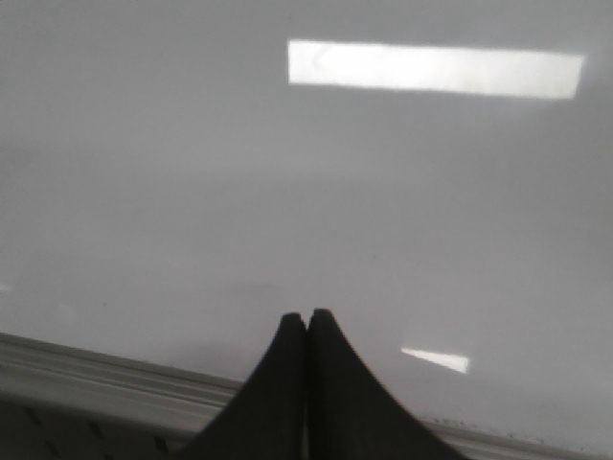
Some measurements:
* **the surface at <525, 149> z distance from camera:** 6 inches
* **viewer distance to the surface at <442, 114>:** 6 inches
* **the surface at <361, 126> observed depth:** 7 inches
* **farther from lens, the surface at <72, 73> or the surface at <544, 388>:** the surface at <72, 73>
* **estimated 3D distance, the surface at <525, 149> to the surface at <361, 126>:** 2 inches
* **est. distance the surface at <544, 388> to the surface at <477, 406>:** 1 inch
